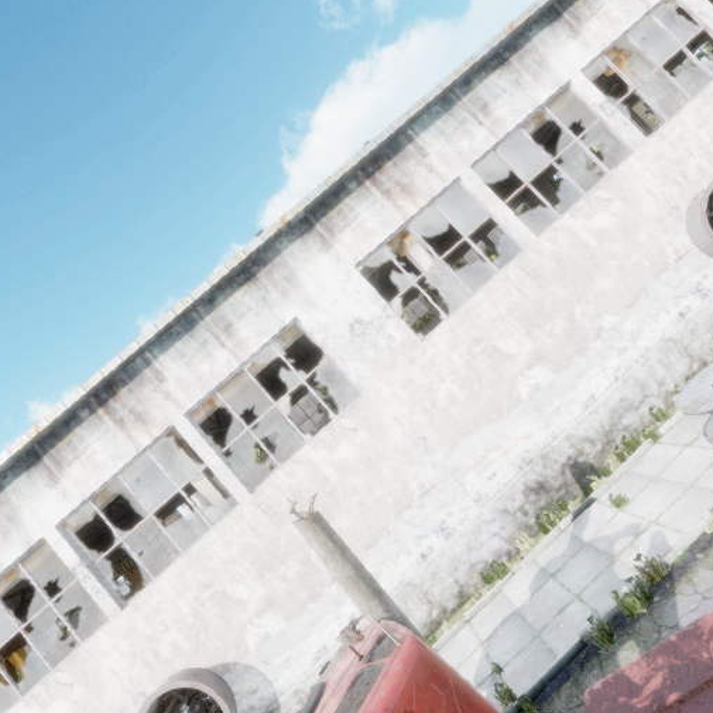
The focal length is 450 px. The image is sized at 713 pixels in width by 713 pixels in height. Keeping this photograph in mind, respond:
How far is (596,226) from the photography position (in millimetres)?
12004

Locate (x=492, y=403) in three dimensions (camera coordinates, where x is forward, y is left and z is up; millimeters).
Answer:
(11405, -3402, -1182)

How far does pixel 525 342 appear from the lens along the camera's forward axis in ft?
38.1

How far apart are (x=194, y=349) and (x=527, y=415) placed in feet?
28.1

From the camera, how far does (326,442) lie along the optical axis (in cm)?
1121

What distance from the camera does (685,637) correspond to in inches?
99.6

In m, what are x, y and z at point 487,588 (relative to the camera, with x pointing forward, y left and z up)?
(10.68, -3.12, -5.52)

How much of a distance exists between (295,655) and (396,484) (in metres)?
4.68

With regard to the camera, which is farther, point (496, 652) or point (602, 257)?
point (602, 257)

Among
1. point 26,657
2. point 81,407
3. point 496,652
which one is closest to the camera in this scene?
point 496,652

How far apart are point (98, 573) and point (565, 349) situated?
1292 cm

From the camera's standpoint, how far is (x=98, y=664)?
412 inches

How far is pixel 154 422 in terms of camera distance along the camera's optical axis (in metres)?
11.2

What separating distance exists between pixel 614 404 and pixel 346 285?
24.3 feet

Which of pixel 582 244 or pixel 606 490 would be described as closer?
pixel 606 490

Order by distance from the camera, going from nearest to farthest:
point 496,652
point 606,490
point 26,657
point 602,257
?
point 496,652, point 606,490, point 602,257, point 26,657

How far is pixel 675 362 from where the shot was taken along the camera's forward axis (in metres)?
11.6

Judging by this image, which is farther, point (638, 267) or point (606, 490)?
point (638, 267)

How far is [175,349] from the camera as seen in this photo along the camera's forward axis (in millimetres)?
11404

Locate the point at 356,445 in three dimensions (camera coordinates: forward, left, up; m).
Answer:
(11.21, 0.01, -2.23)

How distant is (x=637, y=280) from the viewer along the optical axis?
11.9 meters

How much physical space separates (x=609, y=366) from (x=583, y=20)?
31.2 ft

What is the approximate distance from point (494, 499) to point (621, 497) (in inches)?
108
